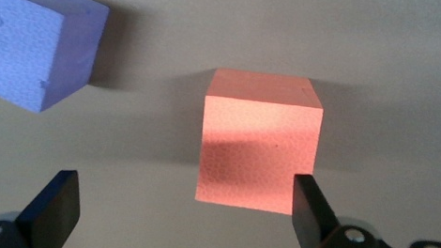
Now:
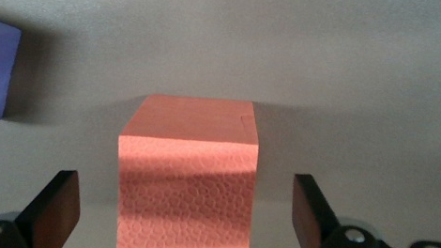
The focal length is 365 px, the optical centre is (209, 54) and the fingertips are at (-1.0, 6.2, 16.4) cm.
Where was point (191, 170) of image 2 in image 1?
[264, 127]
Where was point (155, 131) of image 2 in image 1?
[234, 94]
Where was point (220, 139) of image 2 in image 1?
[289, 103]
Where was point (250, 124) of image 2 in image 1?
[311, 94]
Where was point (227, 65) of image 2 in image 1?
[287, 45]
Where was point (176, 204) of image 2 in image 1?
[251, 155]
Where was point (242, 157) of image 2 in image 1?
[308, 118]
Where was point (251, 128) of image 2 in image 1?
[313, 97]
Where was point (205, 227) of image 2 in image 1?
[273, 176]
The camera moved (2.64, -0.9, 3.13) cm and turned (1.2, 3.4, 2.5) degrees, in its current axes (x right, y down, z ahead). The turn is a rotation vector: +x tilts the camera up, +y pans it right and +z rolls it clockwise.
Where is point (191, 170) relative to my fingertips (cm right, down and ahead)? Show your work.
Match in image 1: (264, 127)
Lens distortion: small
Corrected for the turn = (264, 127) rotated by (-1.2, -3.4, -2.5) degrees = (245, 132)
Parallax in x = 245 - 191 = 54 px
Pixels from centre = 245 - 209 = 36 px
Depth = (focal length * move right - pixels from centre * move ahead) / parallax = (365 * 2.64 - 36 * 3.13) / 54 = (963.6 - 112.68) / 54 = 850.92 / 54 = 15.8 cm
Right of the camera = (x - centre x) * depth / focal length = (191 - 209) * 15.8 / 365 = -0.8 cm
Down from the camera = (y - centre y) * depth / focal length = (170 - 54) * 15.8 / 365 = 5.0 cm
From the fingertips = (right, down, depth) - fingertips = (-0.8, 5.0, 15.8) - (-1.0, 6.2, 16.4) = (0.2, -1.2, -0.6) cm
Between the fingers? maybe
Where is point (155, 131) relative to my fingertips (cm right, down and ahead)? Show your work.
Match in image 1: (234, 94)
Lens distortion: small
Corrected for the turn = (234, 94) rotated by (-1.2, -3.4, -2.5) degrees = (214, 101)
Parallax in x = 214 - 155 = 59 px
Pixels from centre = 214 - 209 = 5 px
Depth = (focal length * move right - pixels from centre * move ahead) / parallax = (365 * 2.64 - 5 * 3.13) / 59 = (963.6 - 15.65) / 59 = 947.95 / 59 = 16.1 cm
Right of the camera = (x - centre x) * depth / focal length = (155 - 209) * 16.1 / 365 = -2.4 cm
Down from the camera = (y - centre y) * depth / focal length = (131 - 54) * 16.1 / 365 = 3.4 cm
From the fingertips = (right, down, depth) - fingertips = (-2.4, 3.4, 16.1) - (-1.0, 6.2, 16.4) = (-1.4, -2.8, -0.3) cm
Between the fingers? no
